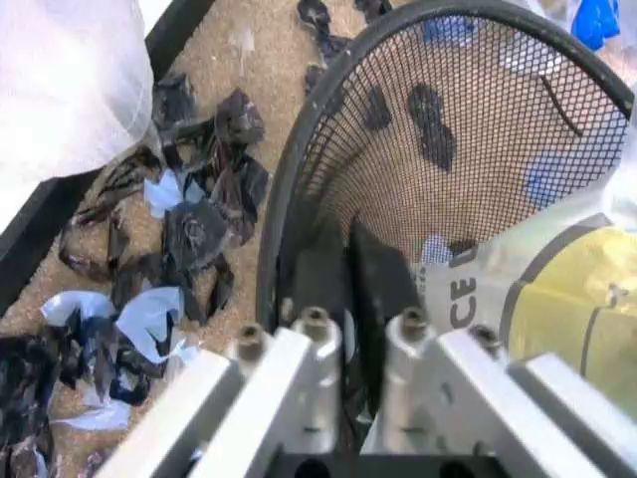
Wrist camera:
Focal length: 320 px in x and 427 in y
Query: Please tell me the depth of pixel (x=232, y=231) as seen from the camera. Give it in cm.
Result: approximately 36.4 centimetres
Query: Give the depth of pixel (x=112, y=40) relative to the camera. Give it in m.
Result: approximately 0.128 metres
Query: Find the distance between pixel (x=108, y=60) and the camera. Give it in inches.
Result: approximately 5.0 inches
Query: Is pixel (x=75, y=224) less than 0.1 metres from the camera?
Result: no
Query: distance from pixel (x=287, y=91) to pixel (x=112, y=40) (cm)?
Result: approximately 32.3 centimetres
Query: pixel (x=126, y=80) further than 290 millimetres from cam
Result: no
